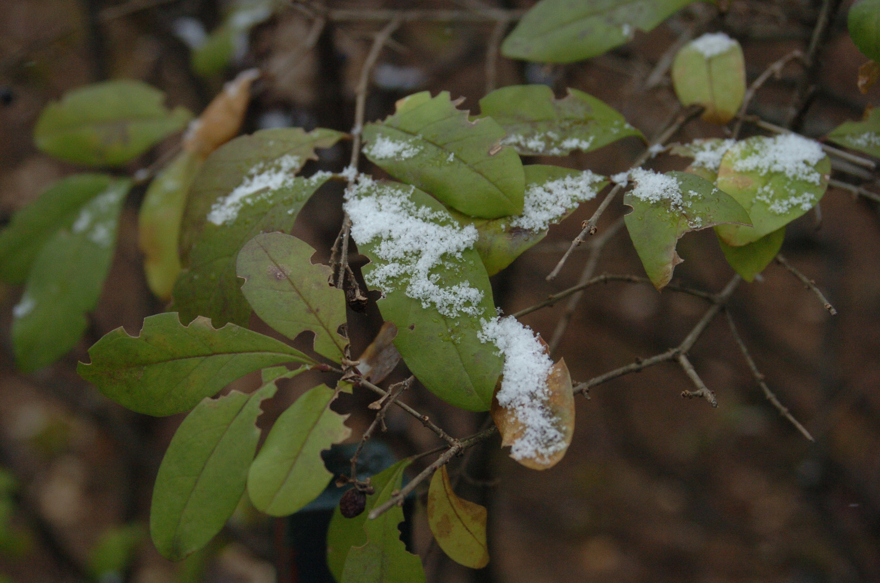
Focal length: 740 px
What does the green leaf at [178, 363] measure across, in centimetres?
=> 1.7
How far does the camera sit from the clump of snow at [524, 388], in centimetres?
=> 11.9
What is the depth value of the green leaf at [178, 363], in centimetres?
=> 12.3
